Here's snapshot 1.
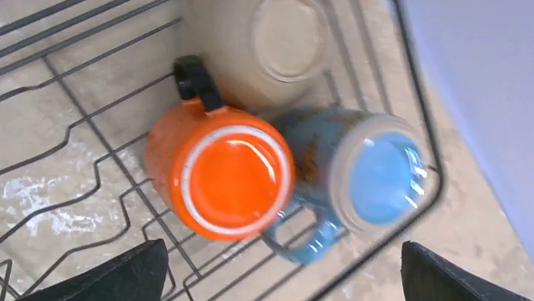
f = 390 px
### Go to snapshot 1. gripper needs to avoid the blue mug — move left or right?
left

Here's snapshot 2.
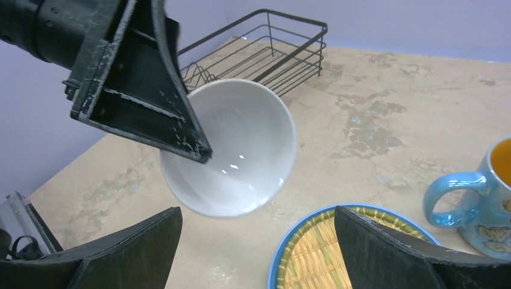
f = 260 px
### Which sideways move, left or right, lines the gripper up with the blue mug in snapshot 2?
right

